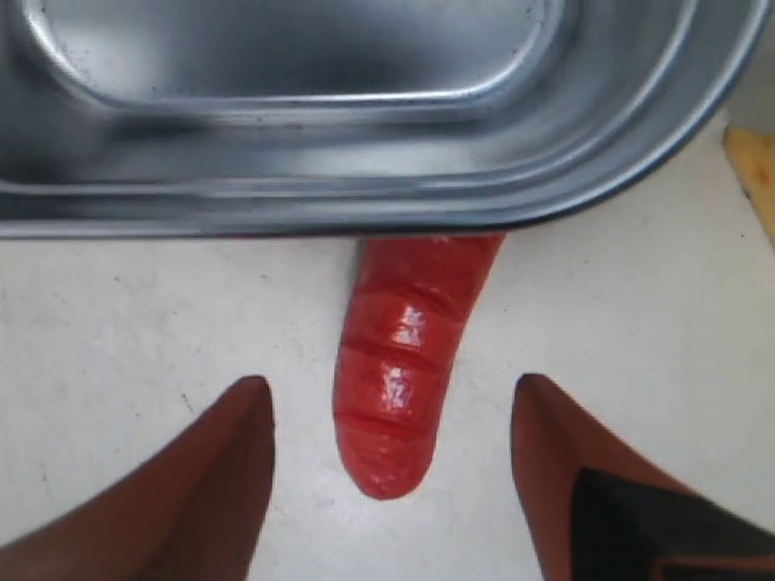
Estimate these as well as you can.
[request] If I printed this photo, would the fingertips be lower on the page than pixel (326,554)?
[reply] No.
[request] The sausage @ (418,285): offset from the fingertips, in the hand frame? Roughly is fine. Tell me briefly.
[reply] I'd say 5 millimeters right, 25 millimeters up and 12 millimeters forward.
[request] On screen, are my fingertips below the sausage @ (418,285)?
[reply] Yes.
